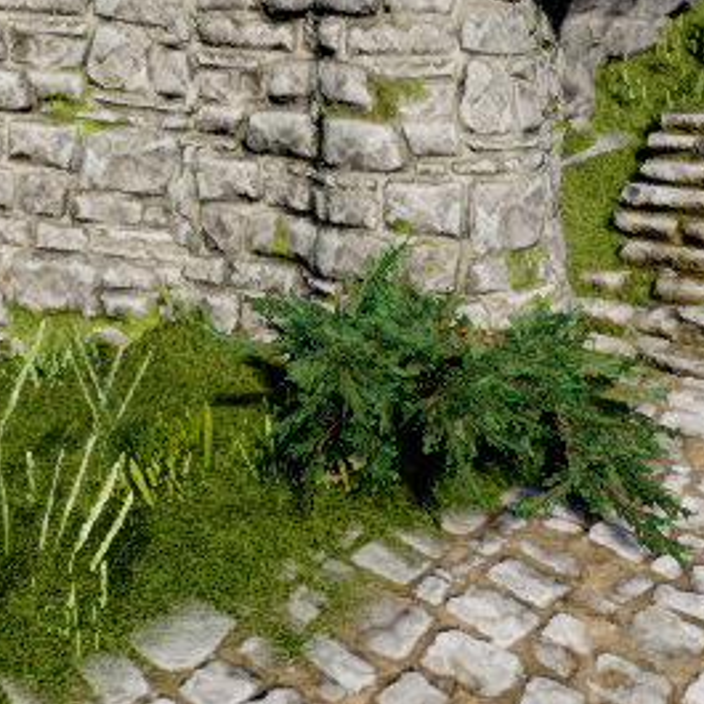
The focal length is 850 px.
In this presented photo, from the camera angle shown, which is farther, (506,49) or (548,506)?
(506,49)

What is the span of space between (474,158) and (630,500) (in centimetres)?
243

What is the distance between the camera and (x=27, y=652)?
12.7ft

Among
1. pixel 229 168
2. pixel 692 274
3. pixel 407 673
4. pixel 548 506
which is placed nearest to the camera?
pixel 407 673

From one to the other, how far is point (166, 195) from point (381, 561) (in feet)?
12.2

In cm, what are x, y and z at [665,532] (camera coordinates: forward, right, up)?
(470, 178, -101)

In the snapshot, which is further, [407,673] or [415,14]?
[415,14]

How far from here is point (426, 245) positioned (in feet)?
18.4

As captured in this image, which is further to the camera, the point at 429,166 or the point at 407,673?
the point at 429,166

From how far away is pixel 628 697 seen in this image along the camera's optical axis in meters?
3.63

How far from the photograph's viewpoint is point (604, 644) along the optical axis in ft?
12.9

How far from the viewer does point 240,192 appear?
21.5ft

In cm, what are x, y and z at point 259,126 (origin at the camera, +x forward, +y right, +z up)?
(631, -66, 168)

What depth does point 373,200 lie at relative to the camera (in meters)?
5.71

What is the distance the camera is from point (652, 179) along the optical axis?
25.6ft

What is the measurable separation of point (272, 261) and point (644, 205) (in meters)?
3.54

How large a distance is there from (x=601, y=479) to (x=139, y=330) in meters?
3.97

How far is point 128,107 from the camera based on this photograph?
6.73 meters

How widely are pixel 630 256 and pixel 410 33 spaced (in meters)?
2.96

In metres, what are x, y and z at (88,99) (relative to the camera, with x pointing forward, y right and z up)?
(6.76, -2.01, 1.98)

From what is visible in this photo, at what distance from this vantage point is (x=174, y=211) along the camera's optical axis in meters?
6.82

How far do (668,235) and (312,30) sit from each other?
11.7 ft

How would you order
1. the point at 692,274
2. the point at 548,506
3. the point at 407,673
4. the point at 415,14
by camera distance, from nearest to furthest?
the point at 407,673
the point at 548,506
the point at 415,14
the point at 692,274
